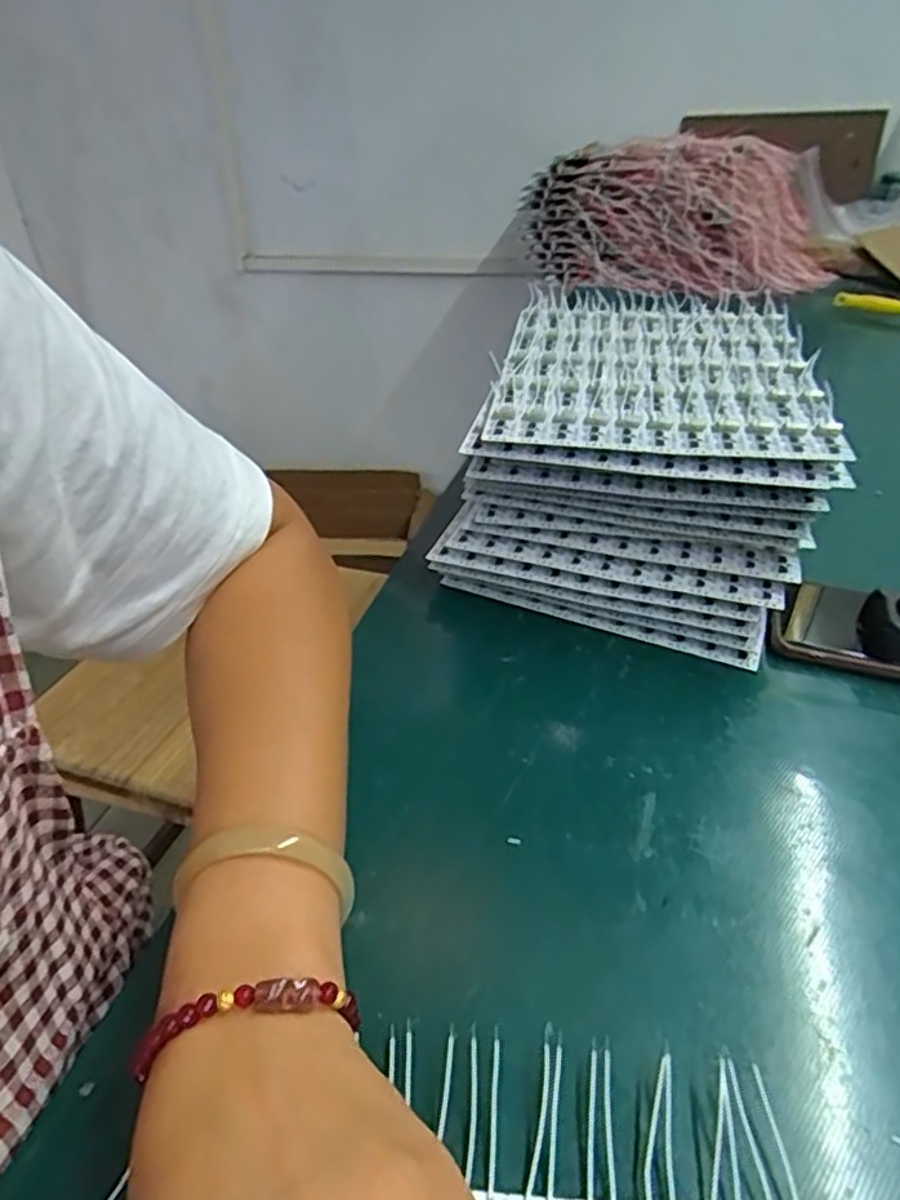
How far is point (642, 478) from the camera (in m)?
0.457
